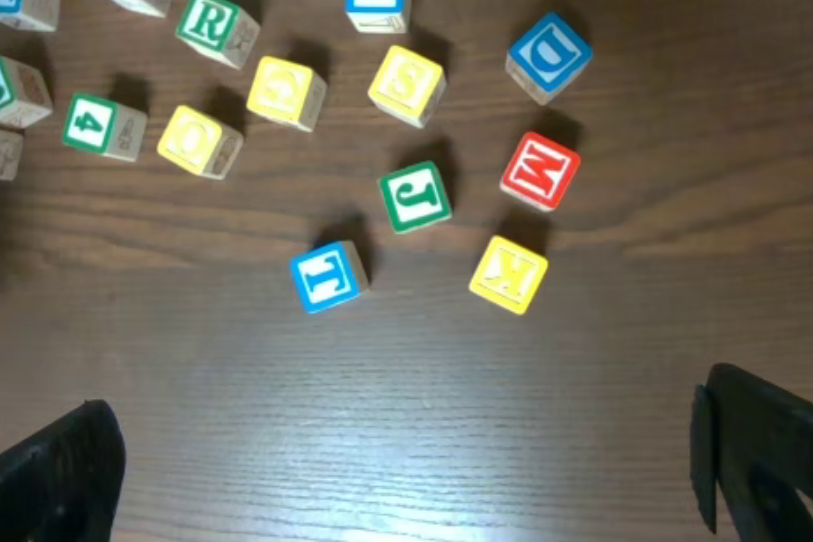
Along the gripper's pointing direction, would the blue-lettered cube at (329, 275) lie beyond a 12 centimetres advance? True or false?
true
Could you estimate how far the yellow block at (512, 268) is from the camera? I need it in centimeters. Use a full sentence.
The photo places the yellow block at (512, 268) at a depth of 28.2 centimetres.
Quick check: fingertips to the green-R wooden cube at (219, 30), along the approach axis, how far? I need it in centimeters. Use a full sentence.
The green-R wooden cube at (219, 30) lies ahead of the gripper tips, along the gripper axis, by 25.1 centimetres.
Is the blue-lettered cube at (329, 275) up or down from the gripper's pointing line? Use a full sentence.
In the gripper's own frame, pointing straight at the blue-lettered cube at (329, 275) requires the gripper to move down.
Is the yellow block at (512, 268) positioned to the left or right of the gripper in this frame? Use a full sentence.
The lateral correction needed for the yellow block at (512, 268) is to the right.
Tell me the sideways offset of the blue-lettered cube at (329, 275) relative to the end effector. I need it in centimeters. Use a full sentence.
The side offset from the fingertips to the blue-lettered cube at (329, 275) works out to 3.3 centimetres left.
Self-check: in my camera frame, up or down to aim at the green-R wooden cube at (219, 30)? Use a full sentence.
To face the green-R wooden cube at (219, 30) head-on, the arm should shift in its camera frame up.
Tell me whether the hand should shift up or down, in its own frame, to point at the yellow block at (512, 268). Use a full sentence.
For pointing at the yellow block at (512, 268), the required vertical shift in the gripper's own frame is down.
